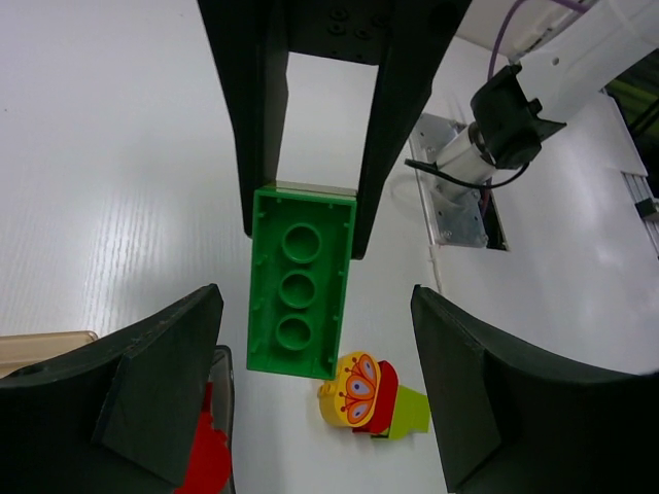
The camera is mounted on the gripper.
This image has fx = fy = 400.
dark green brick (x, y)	[300, 288]
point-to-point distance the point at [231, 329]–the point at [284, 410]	3.2 inches.
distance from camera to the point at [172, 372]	4.2 inches.
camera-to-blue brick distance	Not in view.
